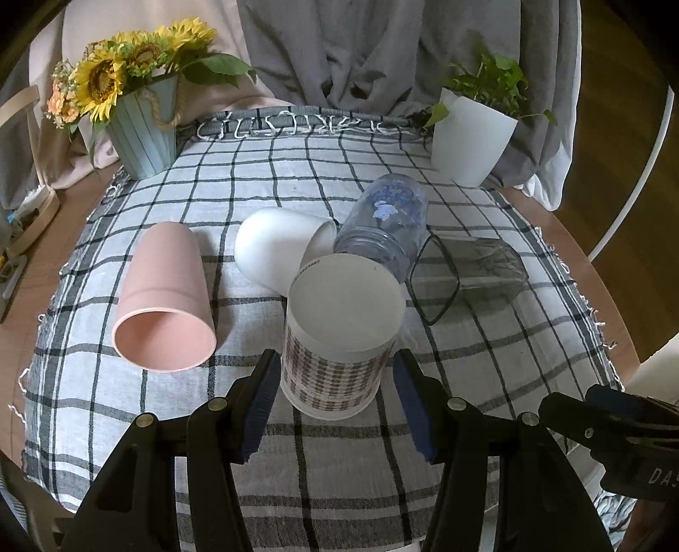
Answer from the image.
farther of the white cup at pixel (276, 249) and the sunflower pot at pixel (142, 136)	The sunflower pot
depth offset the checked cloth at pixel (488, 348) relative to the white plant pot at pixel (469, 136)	-116mm
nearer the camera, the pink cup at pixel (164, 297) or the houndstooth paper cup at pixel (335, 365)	The houndstooth paper cup
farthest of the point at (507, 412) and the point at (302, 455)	The point at (507, 412)
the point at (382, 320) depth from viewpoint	103mm
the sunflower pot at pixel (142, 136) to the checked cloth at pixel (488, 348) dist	513mm
